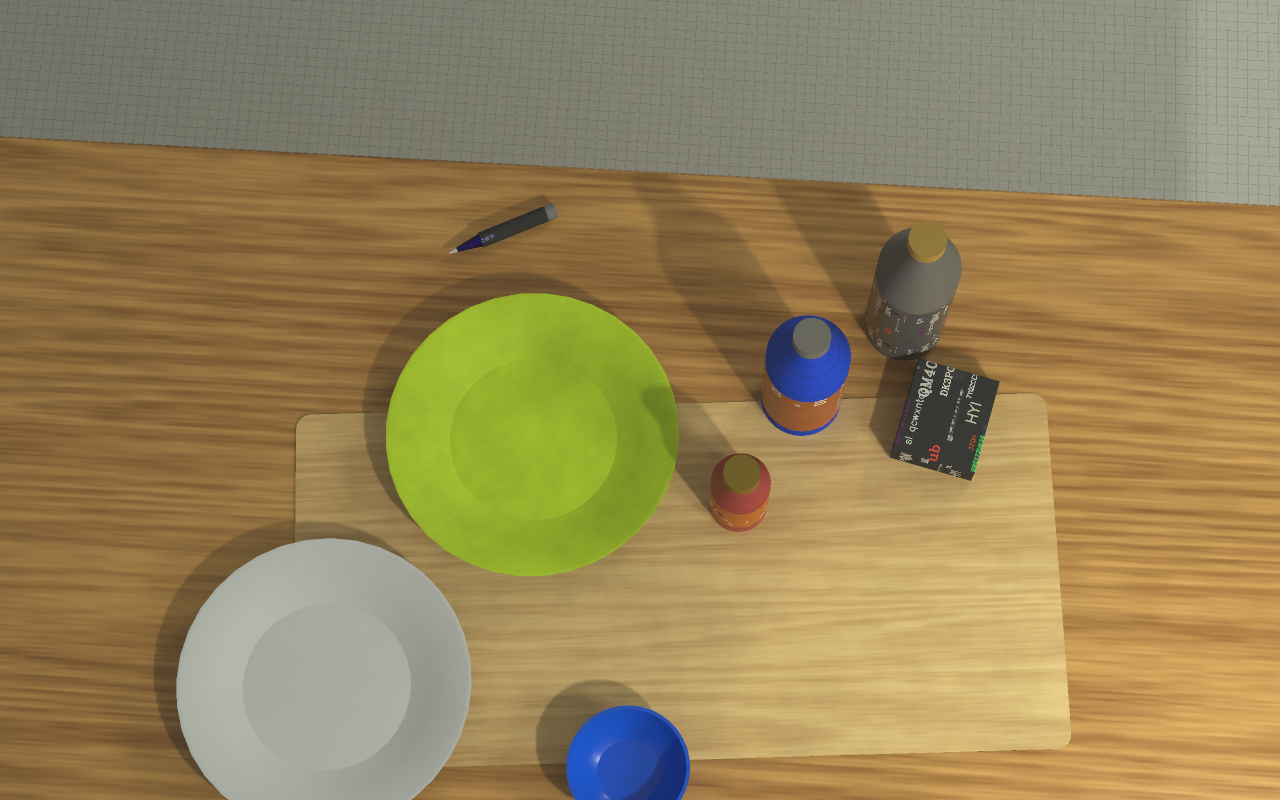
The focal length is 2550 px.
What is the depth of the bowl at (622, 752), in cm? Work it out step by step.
True size ≈ 9.6 cm
Opposite edges: (568, 752), (687, 752)
Apparent size = 687 - 568 = 119 px
Depth = focal length × true size / apparent size = 2550 × 9.6 / 119 = 205.7 cm
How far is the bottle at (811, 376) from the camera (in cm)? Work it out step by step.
True size ≈ 6.5 cm
Opposite edges: (764, 366), (844, 384)
Apparent size = √((844 - 764)² + (384 - 366)²) = 82 px
Depth = focal length × true size / apparent size = 2550 × 6.5 / 82 = 202.1 cm
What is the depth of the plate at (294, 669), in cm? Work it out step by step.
True size ≈ 23.8 cm
Opposite edges: (178, 669), (470, 669)
Apparent size = 470 - 178 = 292 px
Depth = focal length × true size / apparent size = 2550 × 23.8 / 292 = 207.8 cm
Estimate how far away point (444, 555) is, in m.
2.120
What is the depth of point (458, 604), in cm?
210.8
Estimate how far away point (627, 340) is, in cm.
214.8
